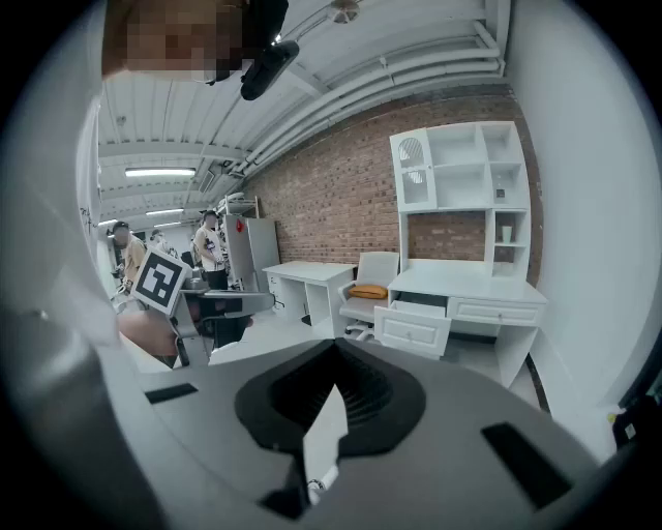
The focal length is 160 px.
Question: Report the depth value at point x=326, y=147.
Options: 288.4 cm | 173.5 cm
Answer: 173.5 cm

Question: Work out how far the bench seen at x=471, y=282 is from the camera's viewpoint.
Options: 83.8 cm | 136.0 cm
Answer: 83.8 cm

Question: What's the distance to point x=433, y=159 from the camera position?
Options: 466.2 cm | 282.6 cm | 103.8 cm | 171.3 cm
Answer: 103.8 cm

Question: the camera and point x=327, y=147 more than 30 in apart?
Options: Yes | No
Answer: Yes

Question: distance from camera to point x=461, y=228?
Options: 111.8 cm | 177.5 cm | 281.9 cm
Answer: 111.8 cm

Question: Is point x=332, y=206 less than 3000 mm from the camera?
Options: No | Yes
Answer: Yes

